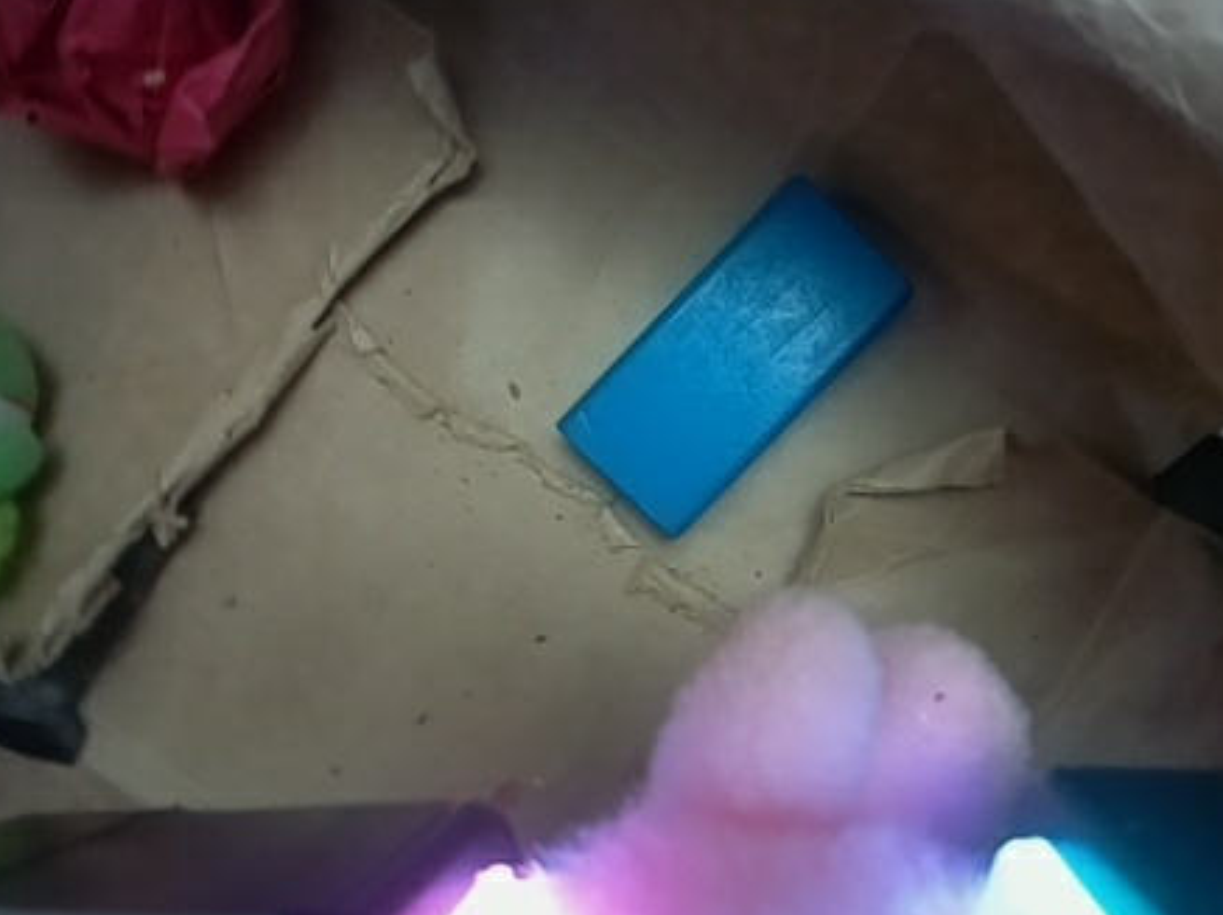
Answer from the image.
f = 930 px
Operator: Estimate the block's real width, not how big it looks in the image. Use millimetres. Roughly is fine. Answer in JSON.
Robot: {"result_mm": 32}
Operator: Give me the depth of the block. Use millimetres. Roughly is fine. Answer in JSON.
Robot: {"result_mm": 178}
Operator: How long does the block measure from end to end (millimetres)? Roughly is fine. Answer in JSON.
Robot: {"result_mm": 70}
